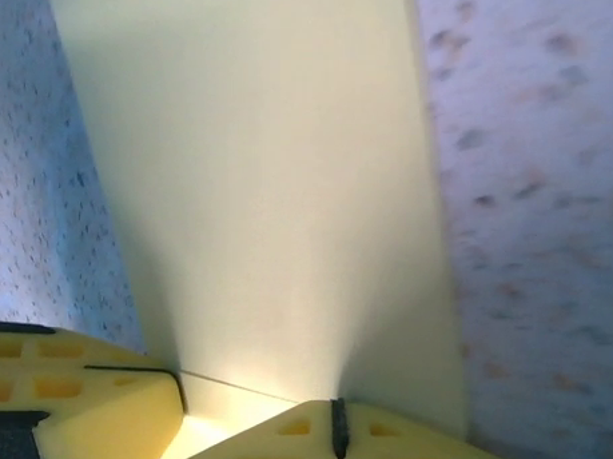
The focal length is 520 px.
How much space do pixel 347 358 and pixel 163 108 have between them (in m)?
0.066

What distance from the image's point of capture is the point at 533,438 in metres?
0.069

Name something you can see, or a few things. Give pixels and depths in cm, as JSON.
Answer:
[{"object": "paper", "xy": [269, 178], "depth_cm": 9.5}]

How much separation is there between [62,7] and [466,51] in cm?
11.7

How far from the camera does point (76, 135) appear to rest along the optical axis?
149 millimetres

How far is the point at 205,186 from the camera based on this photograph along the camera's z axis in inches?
4.34

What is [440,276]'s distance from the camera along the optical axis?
0.074 metres

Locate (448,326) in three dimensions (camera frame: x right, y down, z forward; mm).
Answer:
(21, 14, 75)

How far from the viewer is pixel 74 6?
134mm

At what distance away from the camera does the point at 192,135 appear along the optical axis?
0.110 meters

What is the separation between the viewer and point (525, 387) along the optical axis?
0.223ft

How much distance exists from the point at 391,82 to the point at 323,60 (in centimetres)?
1.3

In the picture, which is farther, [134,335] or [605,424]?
[134,335]

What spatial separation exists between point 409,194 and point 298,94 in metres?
0.026

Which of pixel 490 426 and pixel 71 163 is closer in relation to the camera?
pixel 490 426

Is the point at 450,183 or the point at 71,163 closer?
the point at 450,183

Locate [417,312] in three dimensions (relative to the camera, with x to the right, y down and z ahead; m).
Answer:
(0.017, 0.013, 0.078)

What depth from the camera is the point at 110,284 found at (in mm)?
154
